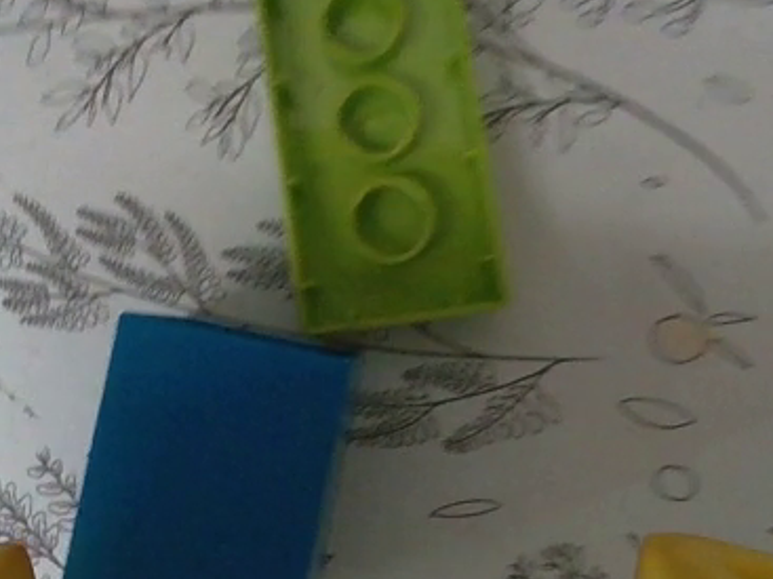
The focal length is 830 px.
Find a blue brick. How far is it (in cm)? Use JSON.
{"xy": [205, 485], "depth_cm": 10.7}
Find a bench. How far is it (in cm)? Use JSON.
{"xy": [742, 20], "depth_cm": 13.4}
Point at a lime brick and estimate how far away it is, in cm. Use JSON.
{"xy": [378, 114], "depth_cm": 12.8}
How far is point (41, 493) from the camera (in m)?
0.139
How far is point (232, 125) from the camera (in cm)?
14.1
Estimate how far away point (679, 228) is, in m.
0.132
